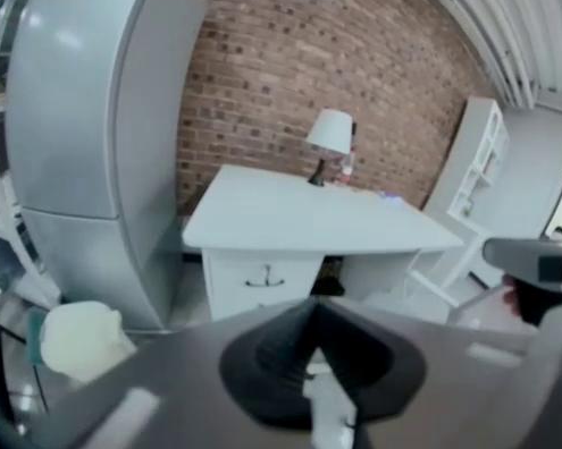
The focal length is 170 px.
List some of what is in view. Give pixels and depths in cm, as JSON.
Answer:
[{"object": "top drawer", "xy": [259, 279], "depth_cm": 47.7}]

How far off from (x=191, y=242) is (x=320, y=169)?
2.187 ft

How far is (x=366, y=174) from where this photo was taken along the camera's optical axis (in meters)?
1.089

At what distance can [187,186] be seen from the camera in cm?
94.9

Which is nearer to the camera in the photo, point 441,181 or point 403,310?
point 403,310

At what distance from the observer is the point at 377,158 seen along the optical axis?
1034mm

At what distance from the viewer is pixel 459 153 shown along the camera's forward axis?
0.953 meters

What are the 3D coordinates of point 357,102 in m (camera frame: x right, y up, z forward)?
(0.430, 0.739, 0.814)

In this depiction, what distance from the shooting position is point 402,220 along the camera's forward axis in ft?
2.132

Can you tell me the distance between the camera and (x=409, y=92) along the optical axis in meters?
0.775

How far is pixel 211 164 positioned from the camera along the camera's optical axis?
2.992ft

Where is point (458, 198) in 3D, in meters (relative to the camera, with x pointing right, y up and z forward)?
(1.645, 0.225, 1.074)

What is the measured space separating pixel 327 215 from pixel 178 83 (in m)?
0.829

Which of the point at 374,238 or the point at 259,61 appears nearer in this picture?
the point at 374,238

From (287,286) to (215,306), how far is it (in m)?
0.239

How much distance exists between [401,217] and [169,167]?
113.7 cm

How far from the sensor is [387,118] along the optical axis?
0.879 meters

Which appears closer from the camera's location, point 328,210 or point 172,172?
point 328,210
